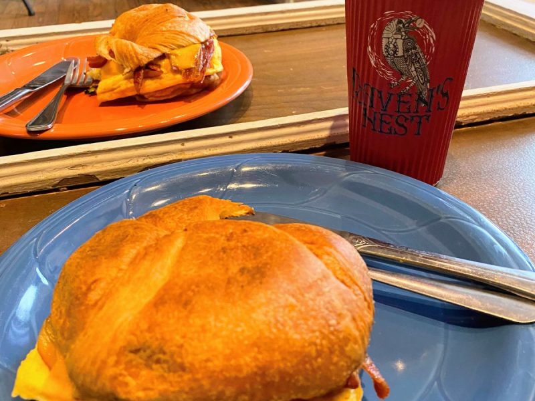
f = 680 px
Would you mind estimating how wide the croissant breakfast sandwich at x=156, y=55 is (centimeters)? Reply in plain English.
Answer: For the croissant breakfast sandwich at x=156, y=55, the width is 13.6 cm.
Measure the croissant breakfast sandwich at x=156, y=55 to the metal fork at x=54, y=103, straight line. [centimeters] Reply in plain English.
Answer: The real-world distance between the croissant breakfast sandwich at x=156, y=55 and the metal fork at x=54, y=103 is approximately 11.3 cm.
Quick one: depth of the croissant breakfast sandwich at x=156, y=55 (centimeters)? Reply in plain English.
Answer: The distance from the camera to the croissant breakfast sandwich at x=156, y=55 is 68.9 cm.
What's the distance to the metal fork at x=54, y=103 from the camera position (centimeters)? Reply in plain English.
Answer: The distance between the lens and the metal fork at x=54, y=103 is 65.7 cm.
